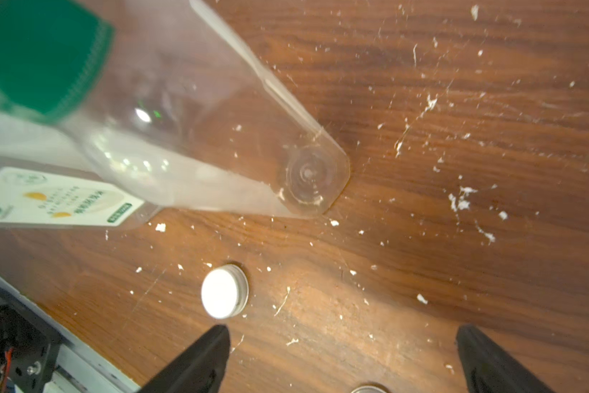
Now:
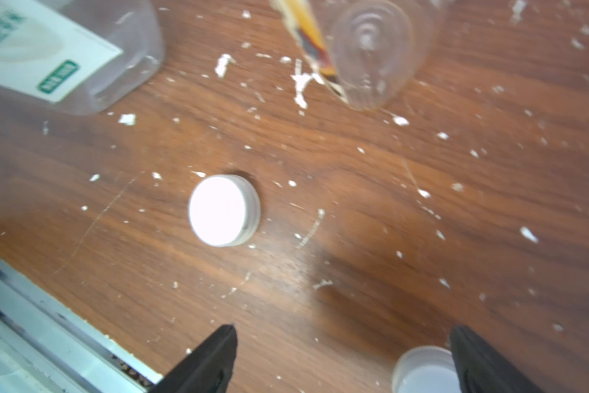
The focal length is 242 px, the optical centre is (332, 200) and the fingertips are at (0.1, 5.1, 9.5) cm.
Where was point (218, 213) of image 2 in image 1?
[220, 294]
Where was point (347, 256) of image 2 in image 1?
[307, 320]
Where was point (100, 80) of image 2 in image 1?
[144, 207]
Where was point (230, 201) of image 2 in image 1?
[227, 286]
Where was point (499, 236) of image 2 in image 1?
[403, 301]
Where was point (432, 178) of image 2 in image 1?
[357, 261]
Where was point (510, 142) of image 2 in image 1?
[403, 235]
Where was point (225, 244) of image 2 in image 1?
[226, 316]
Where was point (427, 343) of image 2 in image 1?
[364, 384]
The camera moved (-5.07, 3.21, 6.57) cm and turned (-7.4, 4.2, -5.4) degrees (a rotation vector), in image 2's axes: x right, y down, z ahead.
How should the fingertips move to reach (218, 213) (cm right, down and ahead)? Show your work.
Same point in image 1: (220, 294)
Lens distortion: small, but non-square pixels can throw off triangulation
Depth ≈ 14.1 cm
Right of the camera = (x - centre x) × depth / focal length = (218 - 332) × 14.1 / 242 = -6.6 cm
Down from the camera = (y - centre y) × depth / focal length = (213 - 200) × 14.1 / 242 = 0.8 cm
Offset = (right, down, depth) - fingertips = (-6.6, 0.8, 14.1) - (0.1, 5.1, 9.5) = (-6.7, -4.3, 4.6) cm
Between the fingers? no
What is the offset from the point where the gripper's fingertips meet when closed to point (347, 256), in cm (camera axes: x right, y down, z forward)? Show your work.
Same point in image 1: (307, 320)
Lens distortion: small
With the camera's turn undone = (307, 320) rotated by (7.4, -4.2, 5.4) degrees = (281, 281)
Disparity in x = 281 - 347 = -66 px
Pixels from centre = 281 - 332 = -51 px
Depth = (focal length × move right - pixels from centre × move ahead) / disparity = (242 × (-5.07) - (-51) × 6.57) / (-66) = (-1226.94 - (-335.07)) / (-66) = -891.87 / (-66) = 13.5 cm
Right of the camera ≈ 0.8 cm
Down from the camera ≈ 2.9 cm
Offset = (right, down, depth) - fingertips = (0.8, 2.9, 13.5) - (0.1, 5.1, 9.5) = (0.7, -2.2, 4.0) cm
Between the fingers? no
